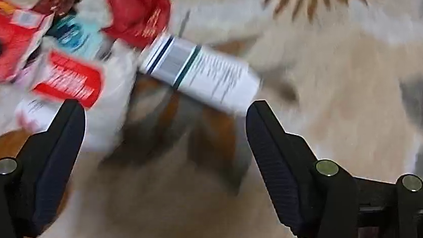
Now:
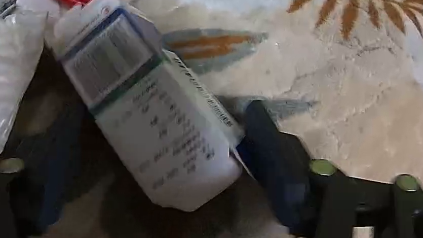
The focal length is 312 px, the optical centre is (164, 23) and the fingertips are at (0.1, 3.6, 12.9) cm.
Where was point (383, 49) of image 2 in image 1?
[334, 20]
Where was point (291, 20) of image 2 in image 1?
[276, 20]
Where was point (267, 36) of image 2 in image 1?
[263, 34]
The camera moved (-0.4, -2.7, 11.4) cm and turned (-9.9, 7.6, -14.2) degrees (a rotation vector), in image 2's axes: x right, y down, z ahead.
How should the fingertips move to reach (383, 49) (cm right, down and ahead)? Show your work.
Same point in image 1: (334, 20)
Lens distortion: too large to triangulate
Depth by eye ≈ 13.7 cm
Right of the camera ≈ 11.7 cm
Down from the camera ≈ 1.4 cm
Offset = (right, down, depth) − fingertips = (11.7, 1.4, 13.7) − (0.1, 3.6, 12.9) = (11.6, -2.2, 0.8) cm
Between the fingers? no
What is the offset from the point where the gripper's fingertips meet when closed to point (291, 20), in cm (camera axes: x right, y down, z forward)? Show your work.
Same point in image 1: (276, 20)
Lens distortion: small
Corrected for the turn = (276, 20) rotated by (9.9, -7.6, 14.2) degrees = (236, -11)
Disparity in x = 236 − 291 = -55 px
Pixels from centre = 236 − 164 = 72 px
Depth = (focal length × move right − pixels from centre × move ahead) ÷ disparity = (312 × (-0.4) − 72 × 11.4) ÷ (-55) = (-124.8 − 820.8) ÷ (-55) = -945.6 ÷ (-55) = 17.2 cm
Right of the camera ≈ 7.4 cm
Down from the camera ≈ -0.2 cm
Offset = (right, down, depth) − fingertips = (7.4, -0.2, 17.2) − (0.1, 3.6, 12.9) = (7.3, -3.8, 4.3) cm
Between the fingers? no
